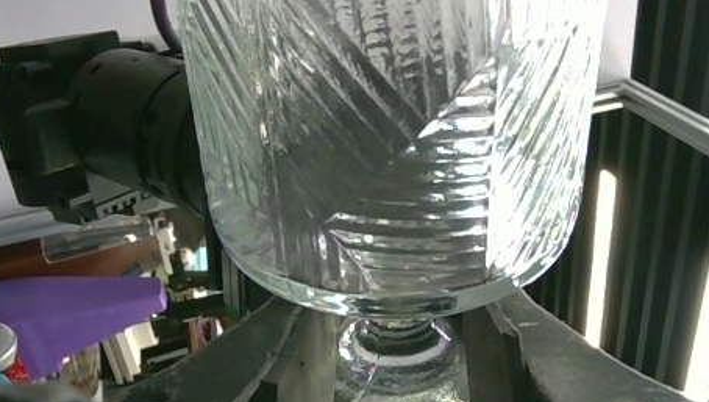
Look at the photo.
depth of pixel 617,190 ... 322.4 cm
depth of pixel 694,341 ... 292.9 cm
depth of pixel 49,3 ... 74.2 cm
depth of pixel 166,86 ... 26.3 cm
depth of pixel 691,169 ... 272.4 cm
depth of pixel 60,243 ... 88.6 cm
